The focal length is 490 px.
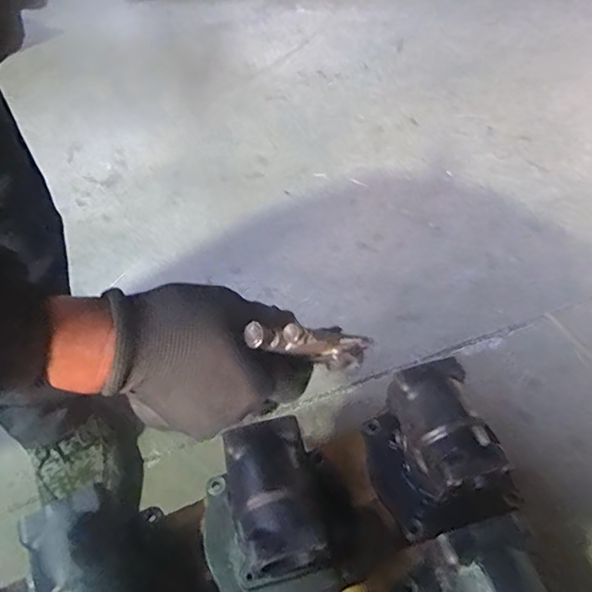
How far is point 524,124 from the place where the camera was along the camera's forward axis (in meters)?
1.278

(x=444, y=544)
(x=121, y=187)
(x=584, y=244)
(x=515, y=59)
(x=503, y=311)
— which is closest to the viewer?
(x=444, y=544)

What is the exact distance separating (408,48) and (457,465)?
159.5 cm

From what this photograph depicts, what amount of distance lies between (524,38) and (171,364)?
1.988 metres

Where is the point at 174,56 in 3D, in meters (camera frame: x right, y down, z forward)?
(-0.400, -0.785, 1.597)

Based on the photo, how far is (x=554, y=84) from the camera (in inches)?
58.21

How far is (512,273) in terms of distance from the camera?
0.907 meters

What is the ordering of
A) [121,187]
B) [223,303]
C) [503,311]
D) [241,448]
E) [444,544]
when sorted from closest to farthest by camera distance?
[223,303], [444,544], [241,448], [503,311], [121,187]

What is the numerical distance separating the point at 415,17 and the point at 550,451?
1.772 m

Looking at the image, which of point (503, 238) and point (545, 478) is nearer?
point (545, 478)

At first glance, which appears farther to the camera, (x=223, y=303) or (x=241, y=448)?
(x=241, y=448)

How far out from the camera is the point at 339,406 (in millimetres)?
727

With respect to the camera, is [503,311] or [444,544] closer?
[444,544]

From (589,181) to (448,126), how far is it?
0.369 metres

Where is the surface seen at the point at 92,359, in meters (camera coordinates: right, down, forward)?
(-0.115, 0.036, 0.275)

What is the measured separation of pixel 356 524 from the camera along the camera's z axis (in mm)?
518

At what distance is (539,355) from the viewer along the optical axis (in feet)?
2.550

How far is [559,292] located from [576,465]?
1.073ft

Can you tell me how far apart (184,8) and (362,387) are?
1742 millimetres

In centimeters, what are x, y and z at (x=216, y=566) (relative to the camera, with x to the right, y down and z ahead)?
(-7.9, 26.8, 48.3)

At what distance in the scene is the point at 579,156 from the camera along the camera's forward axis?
3.823ft

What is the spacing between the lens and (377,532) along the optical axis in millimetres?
511

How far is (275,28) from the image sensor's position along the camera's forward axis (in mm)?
1818
